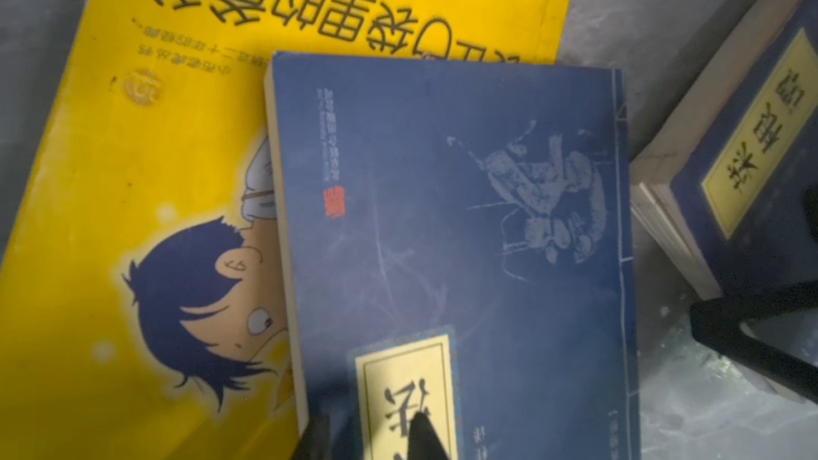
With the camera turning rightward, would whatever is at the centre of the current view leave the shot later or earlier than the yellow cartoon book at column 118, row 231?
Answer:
later
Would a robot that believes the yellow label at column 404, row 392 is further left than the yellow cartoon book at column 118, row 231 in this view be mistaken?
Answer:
yes
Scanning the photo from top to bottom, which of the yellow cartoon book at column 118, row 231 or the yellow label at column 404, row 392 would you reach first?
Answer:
the yellow cartoon book
